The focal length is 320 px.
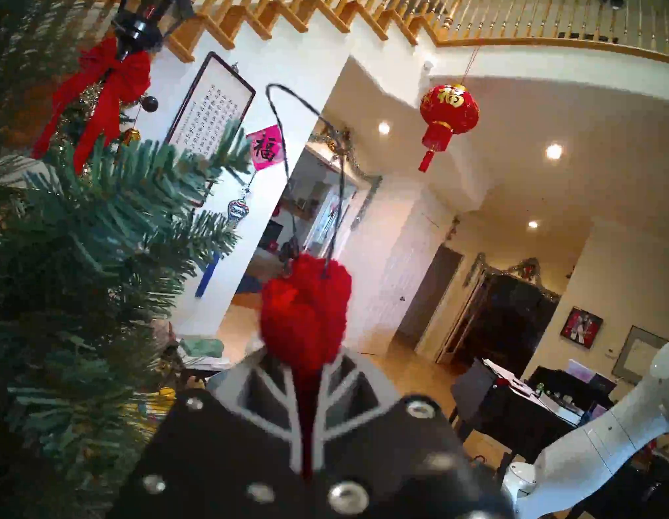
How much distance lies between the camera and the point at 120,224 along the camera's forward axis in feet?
0.374

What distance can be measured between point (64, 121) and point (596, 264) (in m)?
4.238

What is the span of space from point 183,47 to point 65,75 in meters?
0.618

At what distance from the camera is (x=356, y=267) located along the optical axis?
13.412 ft

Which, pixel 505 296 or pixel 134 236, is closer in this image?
pixel 134 236

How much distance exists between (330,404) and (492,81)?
261.0 centimetres

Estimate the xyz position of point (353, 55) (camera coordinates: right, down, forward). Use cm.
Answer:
(14.1, -130.4, 195.3)

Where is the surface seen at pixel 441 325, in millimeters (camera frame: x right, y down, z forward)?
(1833, 1122, 5489)

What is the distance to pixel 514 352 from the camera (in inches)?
183.73

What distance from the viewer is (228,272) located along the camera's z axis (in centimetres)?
196.6

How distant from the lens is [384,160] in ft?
12.744

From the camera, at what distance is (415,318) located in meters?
5.720

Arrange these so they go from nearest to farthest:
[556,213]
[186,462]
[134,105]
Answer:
[186,462] < [134,105] < [556,213]

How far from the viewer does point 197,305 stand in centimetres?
189.7

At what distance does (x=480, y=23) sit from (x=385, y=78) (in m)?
0.928

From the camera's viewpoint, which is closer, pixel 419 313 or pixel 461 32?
pixel 461 32

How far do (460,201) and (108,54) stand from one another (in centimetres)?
388.3

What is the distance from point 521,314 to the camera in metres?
4.744

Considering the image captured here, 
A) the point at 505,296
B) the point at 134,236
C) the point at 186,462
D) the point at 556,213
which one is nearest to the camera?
the point at 186,462

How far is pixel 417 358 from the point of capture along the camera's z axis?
534.2 cm

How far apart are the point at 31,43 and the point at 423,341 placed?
5.869m

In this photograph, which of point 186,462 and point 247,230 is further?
point 247,230

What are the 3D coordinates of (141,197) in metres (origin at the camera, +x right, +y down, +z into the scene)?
(-0.074, -0.024, 0.114)
